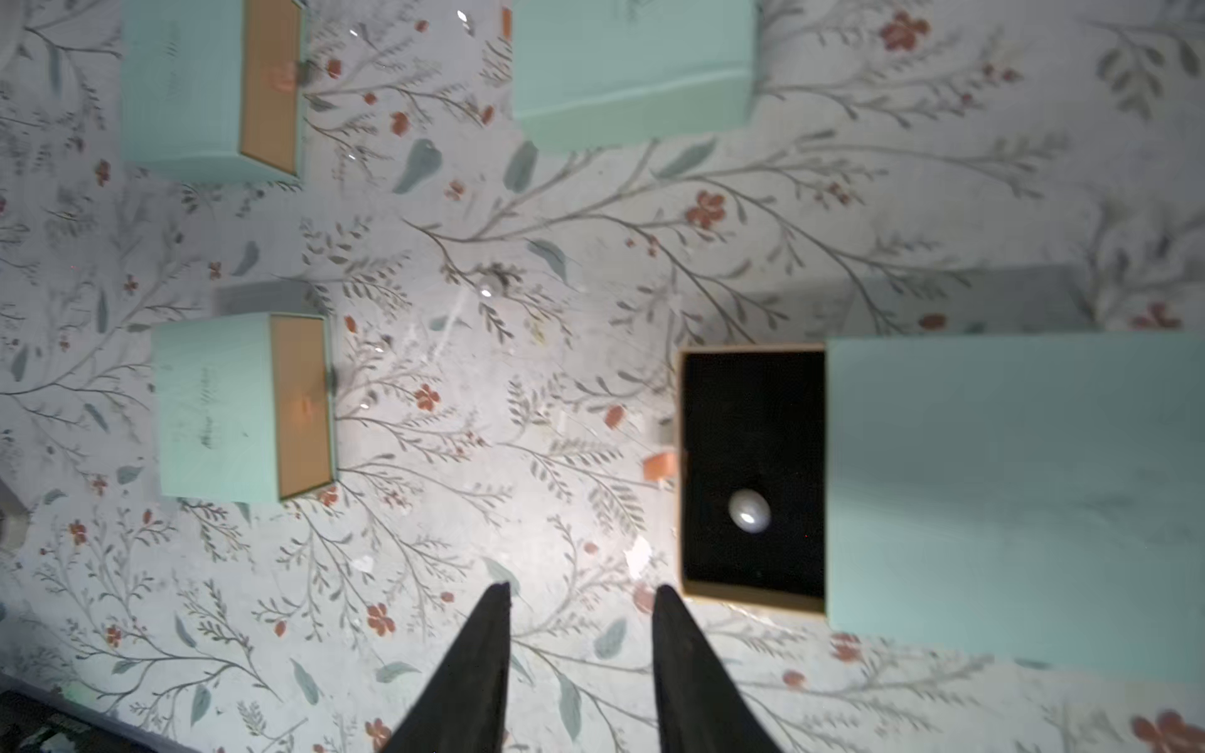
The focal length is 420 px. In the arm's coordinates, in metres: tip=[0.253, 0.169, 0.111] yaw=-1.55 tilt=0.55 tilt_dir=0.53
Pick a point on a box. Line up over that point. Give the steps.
Box: at (240, 369)
Going straight down, the gripper lands at: (651, 490)
Offset right in the image: about -0.204 m
Offset up in the image: about 0.049 m
Image right, in the arm's axes = (cos(yaw), sin(yaw)) = (cos(-1.55), sin(-1.55)) = (0.021, -1.000)
Image up, in the arm's axes = (-sin(yaw), cos(yaw)) = (1.000, 0.021)
Move = offset right * image right + offset up * image up = -0.204 * (0.021, -1.000) + 0.049 * (1.000, 0.021) = (0.045, 0.205) m
New position = tip + move = (0.253, 0.169) + (0.045, 0.205) = (0.298, 0.374) m
Distance to move = sqrt(0.045^2 + 0.205^2) = 0.210 m
Lined up before the move (within 0.02 m)? 0.210 >= 0.02, so no
